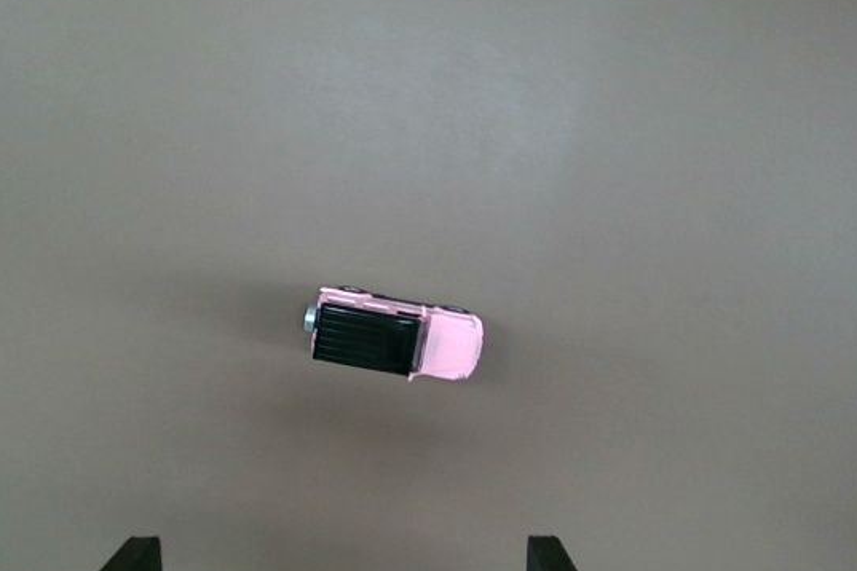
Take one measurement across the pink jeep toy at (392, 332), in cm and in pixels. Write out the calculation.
Physical span ≈ 5.5 cm
Edge pixels: (385, 370), (399, 298)
Apparent span = √((399 - 385)² + (370 - 298)²) = 73 px
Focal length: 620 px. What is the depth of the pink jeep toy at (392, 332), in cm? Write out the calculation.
Depth = focal length · physical span / apparent span = 620 · 5.5 / 73 = 46.7 cm
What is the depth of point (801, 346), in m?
0.47
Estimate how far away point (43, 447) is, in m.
0.51
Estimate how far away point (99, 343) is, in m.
0.49
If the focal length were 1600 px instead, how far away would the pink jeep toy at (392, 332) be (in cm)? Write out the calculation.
Depth = focal length · physical span / apparent span = 1600 · 5.5 / 73 = 120.5 cm
